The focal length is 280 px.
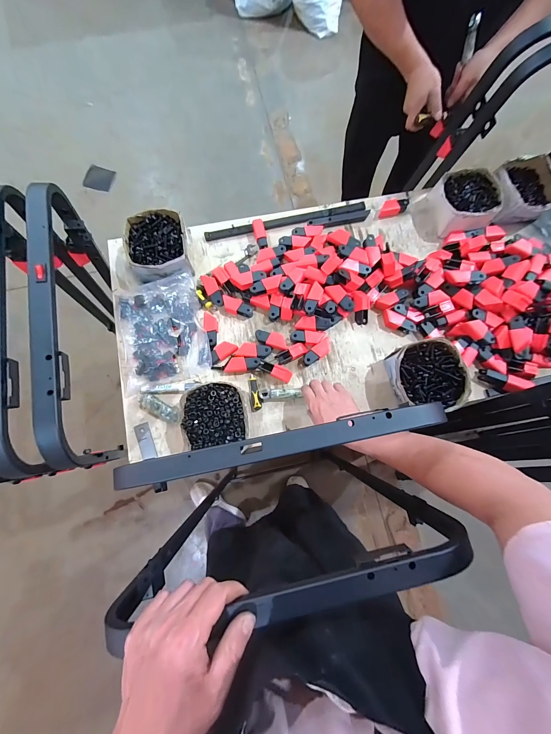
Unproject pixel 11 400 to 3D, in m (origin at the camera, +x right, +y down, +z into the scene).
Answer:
(-0.369, 0.047, 0.394)

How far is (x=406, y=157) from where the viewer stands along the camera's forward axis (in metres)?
1.216

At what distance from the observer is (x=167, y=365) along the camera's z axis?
0.657 metres

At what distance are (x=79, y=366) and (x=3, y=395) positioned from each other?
46.56 inches

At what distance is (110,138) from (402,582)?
2374 mm

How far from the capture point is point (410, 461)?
441 millimetres

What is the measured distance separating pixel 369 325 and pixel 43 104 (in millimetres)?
2370

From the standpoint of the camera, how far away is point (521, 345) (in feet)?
2.081

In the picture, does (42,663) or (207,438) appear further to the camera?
(42,663)

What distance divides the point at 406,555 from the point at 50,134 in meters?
2.558

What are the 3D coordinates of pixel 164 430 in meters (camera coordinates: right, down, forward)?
(-0.263, 0.152, 0.669)

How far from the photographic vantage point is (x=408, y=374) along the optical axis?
61.4 cm

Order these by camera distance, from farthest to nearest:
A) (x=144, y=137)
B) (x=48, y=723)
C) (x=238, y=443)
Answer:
(x=144, y=137), (x=48, y=723), (x=238, y=443)

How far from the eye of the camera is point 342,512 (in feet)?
4.293

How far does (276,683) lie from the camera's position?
0.307 metres

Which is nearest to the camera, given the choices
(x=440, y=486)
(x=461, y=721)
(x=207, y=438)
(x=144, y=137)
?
(x=461, y=721)

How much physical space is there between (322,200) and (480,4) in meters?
1.074

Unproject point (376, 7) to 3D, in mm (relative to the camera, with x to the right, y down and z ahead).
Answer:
(227, -806, 632)

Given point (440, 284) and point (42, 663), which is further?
point (42, 663)

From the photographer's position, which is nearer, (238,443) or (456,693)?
(456,693)

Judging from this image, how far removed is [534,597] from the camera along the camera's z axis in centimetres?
24.9

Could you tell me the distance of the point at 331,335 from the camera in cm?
71.6

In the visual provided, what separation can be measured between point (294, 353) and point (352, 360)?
0.149m
